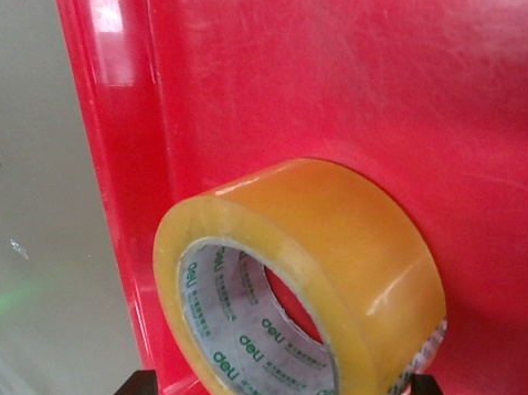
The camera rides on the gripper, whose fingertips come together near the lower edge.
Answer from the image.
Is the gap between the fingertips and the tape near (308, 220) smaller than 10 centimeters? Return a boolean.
True
